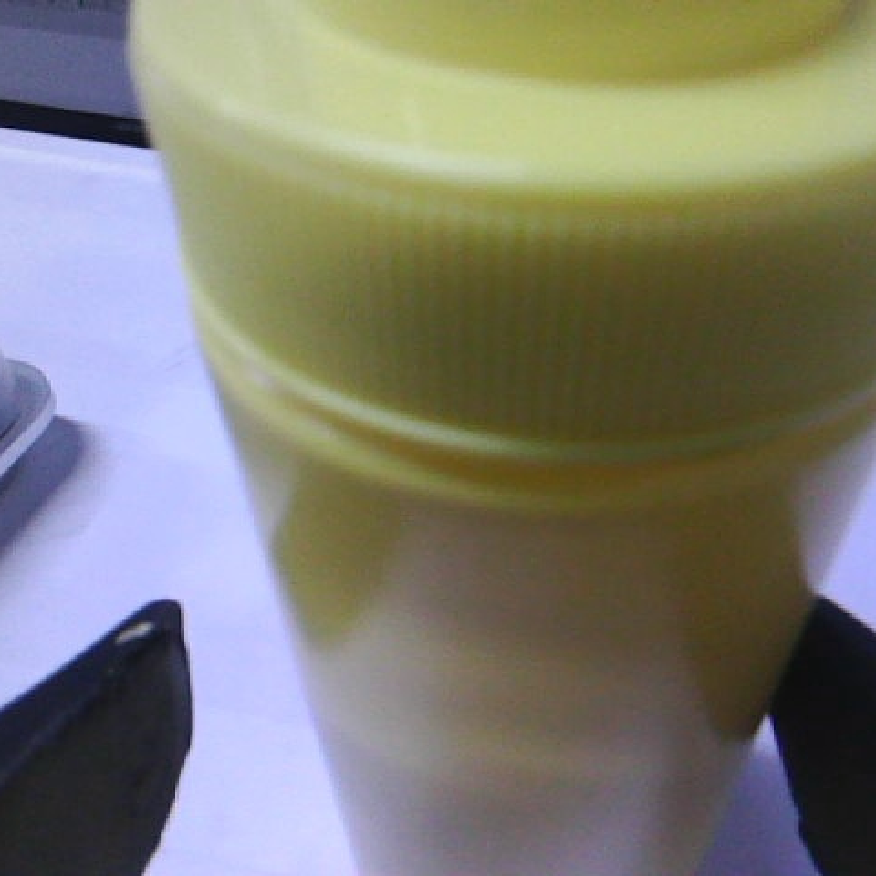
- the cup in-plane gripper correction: right by 1 cm / up by 5 cm
